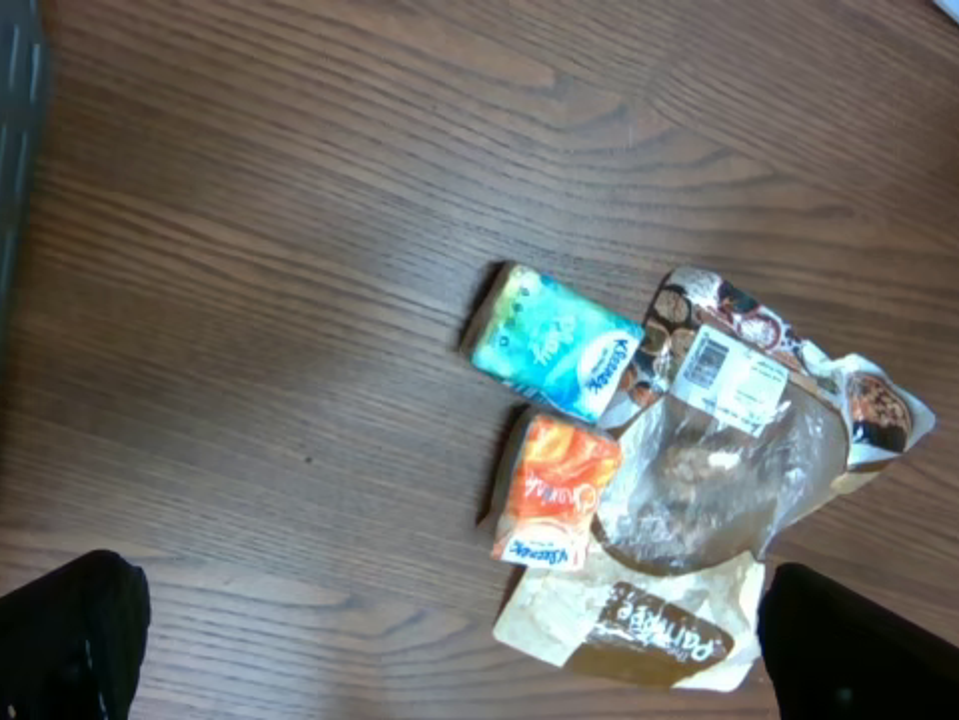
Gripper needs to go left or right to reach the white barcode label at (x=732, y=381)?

right

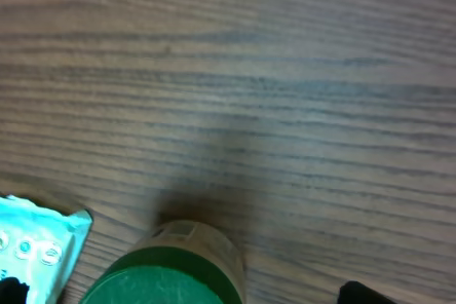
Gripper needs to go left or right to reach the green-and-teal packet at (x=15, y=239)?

left

